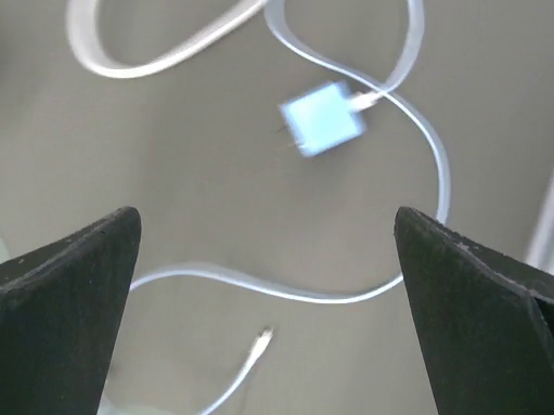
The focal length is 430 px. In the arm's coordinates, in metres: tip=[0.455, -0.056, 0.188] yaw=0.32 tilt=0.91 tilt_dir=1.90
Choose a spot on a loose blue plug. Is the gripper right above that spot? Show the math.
Loose blue plug: at (323, 122)
Going straight down, the gripper lands at: (272, 193)
Gap right in the picture ≈ 0.036 m
Gap up in the picture ≈ 0.051 m
Picture right, in the arm's axes = (cos(yaw), sin(yaw)) = (cos(0.32), sin(0.32)) = (0.949, 0.315)
Picture up, in the arm's axes = (-sin(yaw), cos(yaw)) = (-0.315, 0.949)
Move = gap right × picture right + gap up × picture up = 0.036 × (0.949, 0.315) + 0.051 × (-0.315, 0.949) = (0.018, 0.060) m
Goal = tip + move = (0.455, -0.056) + (0.018, 0.060) = (0.473, 0.004) m
Length of the move = √(0.018² + 0.060²) = 0.063 m
Lined up (within 0.02 m)? 0.063 ≥ 0.02, so no
